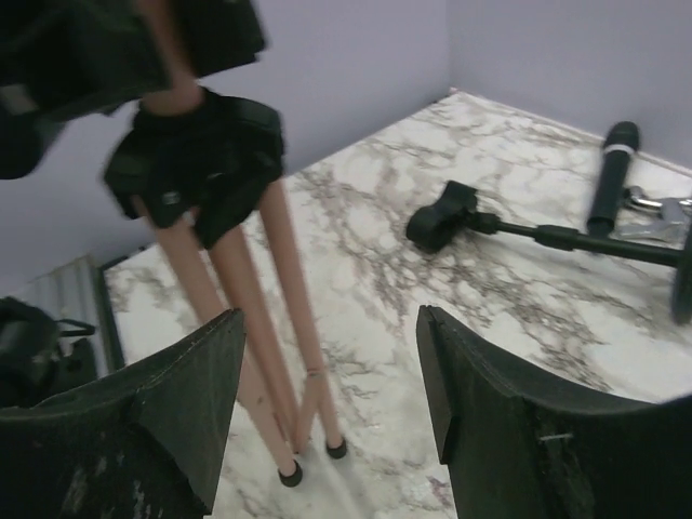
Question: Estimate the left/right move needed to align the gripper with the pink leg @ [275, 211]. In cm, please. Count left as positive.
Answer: 2.9

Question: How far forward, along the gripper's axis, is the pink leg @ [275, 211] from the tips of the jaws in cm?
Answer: 6.6

